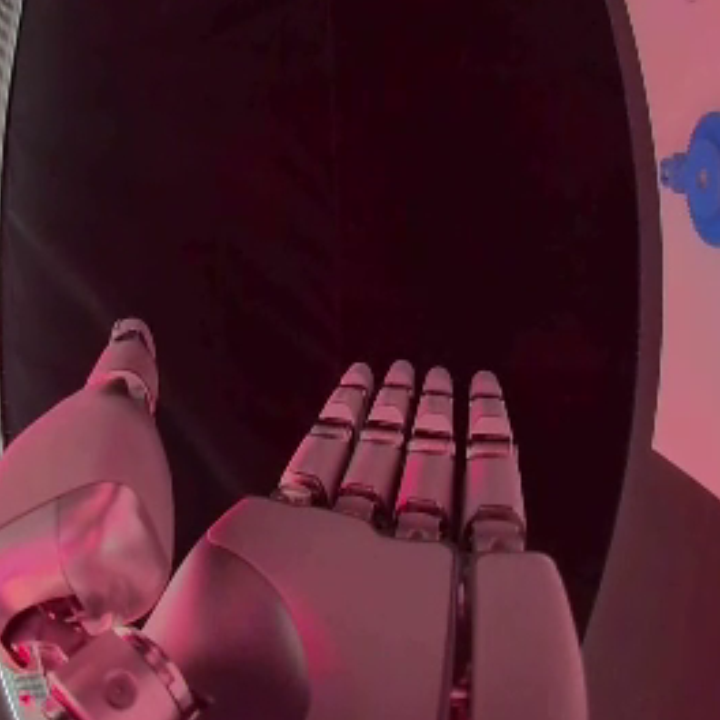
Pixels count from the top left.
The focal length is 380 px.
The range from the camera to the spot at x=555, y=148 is 46.3 cm.
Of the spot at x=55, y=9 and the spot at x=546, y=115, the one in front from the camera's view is the spot at x=546, y=115.
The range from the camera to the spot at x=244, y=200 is 58.2 cm.
